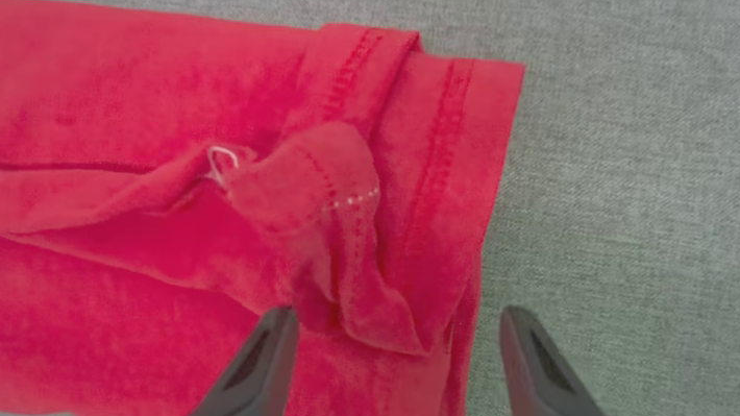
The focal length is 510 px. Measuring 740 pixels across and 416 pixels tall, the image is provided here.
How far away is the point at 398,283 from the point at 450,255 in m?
0.013

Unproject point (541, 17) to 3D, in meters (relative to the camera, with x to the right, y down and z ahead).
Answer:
(0.047, -0.052, 0.141)

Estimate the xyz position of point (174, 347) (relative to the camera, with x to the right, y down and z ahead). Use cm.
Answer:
(-4.9, 3.5, 13.1)

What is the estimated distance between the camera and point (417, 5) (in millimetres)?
146

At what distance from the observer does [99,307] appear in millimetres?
136

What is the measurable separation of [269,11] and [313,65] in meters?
0.037

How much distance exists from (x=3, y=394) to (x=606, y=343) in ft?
0.525

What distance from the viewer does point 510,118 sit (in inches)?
4.55

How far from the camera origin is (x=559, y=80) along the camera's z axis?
13.8 centimetres

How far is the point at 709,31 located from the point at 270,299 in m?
0.134

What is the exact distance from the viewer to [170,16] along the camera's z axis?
0.472ft

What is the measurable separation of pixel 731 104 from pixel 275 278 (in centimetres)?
12.4

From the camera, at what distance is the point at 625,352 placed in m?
0.128

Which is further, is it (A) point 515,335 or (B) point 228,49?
(B) point 228,49

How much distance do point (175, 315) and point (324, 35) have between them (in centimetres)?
7.9

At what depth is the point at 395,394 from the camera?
0.118m

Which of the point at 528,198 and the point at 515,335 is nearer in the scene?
the point at 515,335

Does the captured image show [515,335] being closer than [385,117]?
Yes

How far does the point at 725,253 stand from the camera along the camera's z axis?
126 mm

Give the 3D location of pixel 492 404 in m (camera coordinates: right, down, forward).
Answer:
(0.032, 0.051, 0.132)

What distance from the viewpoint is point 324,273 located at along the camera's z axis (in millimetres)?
108
